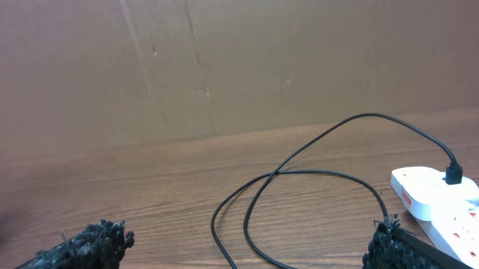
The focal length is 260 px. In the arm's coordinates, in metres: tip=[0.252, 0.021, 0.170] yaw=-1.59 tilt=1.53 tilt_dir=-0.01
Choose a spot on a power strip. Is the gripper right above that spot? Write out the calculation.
Power strip: at (465, 233)
Going straight down, the gripper lands: below the image
Error right in the image ≈ 0.193 m
Error up in the image ≈ 0.120 m
Image right, in the arm's axes = (cos(yaw), sin(yaw)) = (cos(-1.59), sin(-1.59)) = (-0.019, -1.000)
Image up, in the arm's axes = (-sin(yaw), cos(yaw)) = (1.000, -0.019)
Move = error right × image right + error up × image up = 0.193 × (-0.019, -1.000) + 0.120 × (1.000, -0.019) = (0.116, -0.195) m
Goal = tip + move = (0.252, 0.021) + (0.116, -0.195) = (0.368, -0.174) m
Length of the move = √(0.116² + (-0.195)²) = 0.227 m
Lined up (within 0.02 m)? 0.227 ≥ 0.02, so no
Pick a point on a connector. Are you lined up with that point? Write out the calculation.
Connector: at (454, 169)
Going straight down, the gripper lands: below the image
Error right in the image ≈ 0.199 m
Error up in the image ≈ 0.159 m
Image right, in the arm's axes = (cos(yaw), sin(yaw)) = (cos(-1.59), sin(-1.59)) = (-0.019, -1.000)
Image up, in the arm's axes = (-sin(yaw), cos(yaw)) = (1.000, -0.019)
Move = error right × image right + error up × image up = 0.199 × (-0.019, -1.000) + 0.159 × (1.000, -0.019) = (0.155, -0.202) m
Goal = tip + move = (0.252, 0.021) + (0.155, -0.202) = (0.407, -0.181) m
Length of the move = √(0.155² + (-0.202)²) = 0.255 m
Lined up (within 0.02 m)? 0.255 ≥ 0.02, so no
